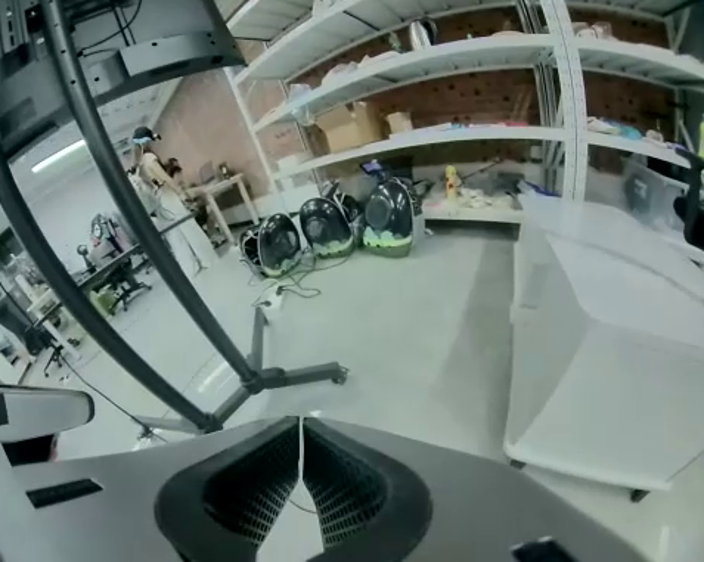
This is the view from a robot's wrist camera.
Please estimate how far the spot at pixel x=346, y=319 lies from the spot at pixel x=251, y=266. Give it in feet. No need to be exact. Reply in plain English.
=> roughly 3 feet
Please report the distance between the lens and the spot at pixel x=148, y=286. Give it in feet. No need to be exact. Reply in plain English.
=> Roughly 7 feet from the viewpoint.
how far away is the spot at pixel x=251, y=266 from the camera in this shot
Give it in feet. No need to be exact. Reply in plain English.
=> Somewhere near 5 feet.
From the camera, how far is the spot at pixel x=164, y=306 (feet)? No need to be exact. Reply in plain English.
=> I'd estimate 5 feet.
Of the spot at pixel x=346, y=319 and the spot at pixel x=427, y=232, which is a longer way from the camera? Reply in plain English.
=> The spot at pixel x=427, y=232 is the more distant one.
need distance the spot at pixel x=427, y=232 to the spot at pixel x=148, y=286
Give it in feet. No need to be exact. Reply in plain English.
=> About 11 feet.
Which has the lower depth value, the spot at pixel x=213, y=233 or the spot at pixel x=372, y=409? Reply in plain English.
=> Should be the spot at pixel x=372, y=409.
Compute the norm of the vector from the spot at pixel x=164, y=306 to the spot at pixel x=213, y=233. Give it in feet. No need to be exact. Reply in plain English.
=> approx 5 feet
